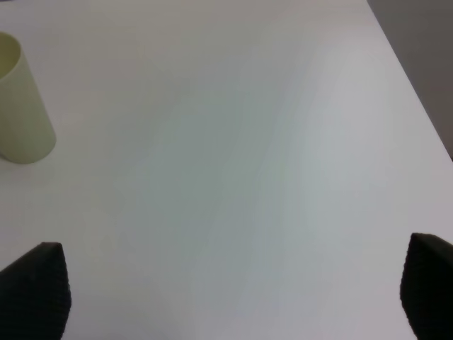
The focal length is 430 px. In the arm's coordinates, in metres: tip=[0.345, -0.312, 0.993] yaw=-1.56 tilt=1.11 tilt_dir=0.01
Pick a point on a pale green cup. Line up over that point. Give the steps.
Pale green cup: pixel (25, 106)
Going straight down, the gripper lands: below the image
Gap right in the image: about -0.173 m
Gap up in the image: about 0.242 m
Image right, in the arm's axes = (cos(yaw), sin(yaw)) = (cos(-1.56), sin(-1.56)) = (0.011, -1.000)
Image up, in the arm's axes = (-sin(yaw), cos(yaw)) = (1.000, 0.011)
Move = gap right * image right + gap up * image up = -0.173 * (0.011, -1.000) + 0.242 * (1.000, 0.011) = (0.240, 0.176) m
Goal = tip + move = (0.345, -0.312) + (0.240, 0.176) = (0.585, -0.136) m
Distance to move = sqrt(0.240^2 + 0.176^2) = 0.298 m
Already lined up (within 0.02 m)? 0.298 >= 0.02, so no
